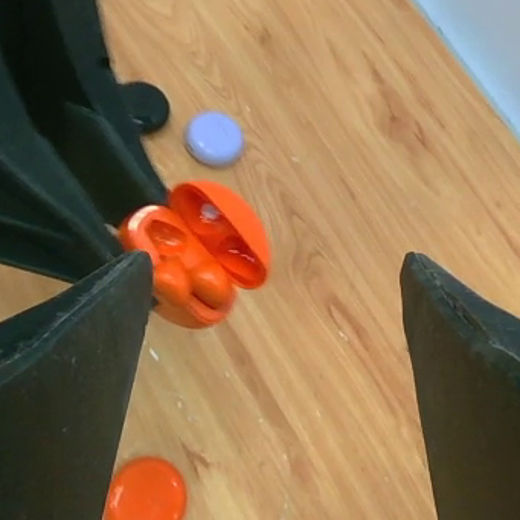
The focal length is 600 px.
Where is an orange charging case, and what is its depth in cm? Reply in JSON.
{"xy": [205, 240], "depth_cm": 21.6}
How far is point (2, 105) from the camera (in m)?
0.18
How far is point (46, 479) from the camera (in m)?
0.09
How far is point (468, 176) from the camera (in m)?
0.64
